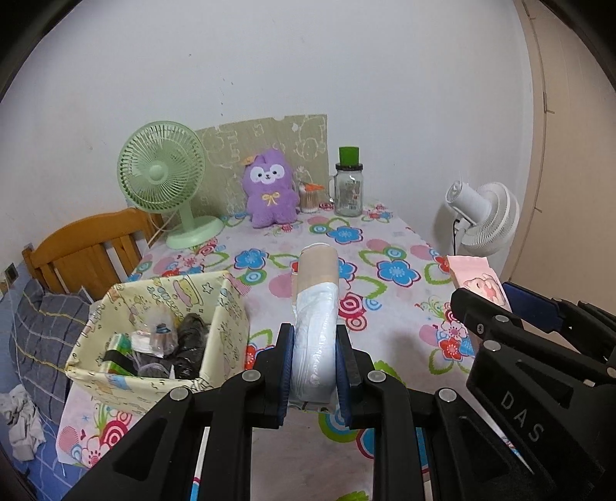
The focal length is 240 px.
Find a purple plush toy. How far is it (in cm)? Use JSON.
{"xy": [269, 189], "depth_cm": 57.0}
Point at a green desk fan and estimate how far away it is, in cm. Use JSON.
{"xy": [165, 181], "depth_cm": 41.0}
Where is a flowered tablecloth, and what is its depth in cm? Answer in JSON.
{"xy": [385, 301], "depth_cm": 35.0}
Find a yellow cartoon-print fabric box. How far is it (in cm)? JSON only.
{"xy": [161, 347], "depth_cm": 19.4}
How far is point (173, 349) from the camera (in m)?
0.196
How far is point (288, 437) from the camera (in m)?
0.193
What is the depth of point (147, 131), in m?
0.343
